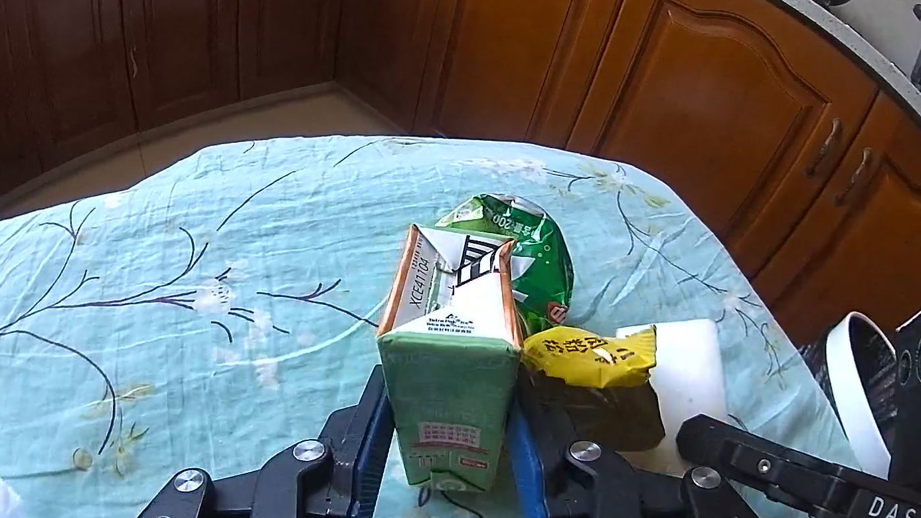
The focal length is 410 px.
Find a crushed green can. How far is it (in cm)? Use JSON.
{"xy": [544, 279], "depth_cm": 18.6}
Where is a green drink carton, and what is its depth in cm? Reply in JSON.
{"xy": [448, 337], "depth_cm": 8.8}
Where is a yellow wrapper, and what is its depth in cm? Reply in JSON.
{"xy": [570, 354], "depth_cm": 12.5}
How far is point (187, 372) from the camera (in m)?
0.147
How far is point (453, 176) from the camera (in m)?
0.280
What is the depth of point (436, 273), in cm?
10.4
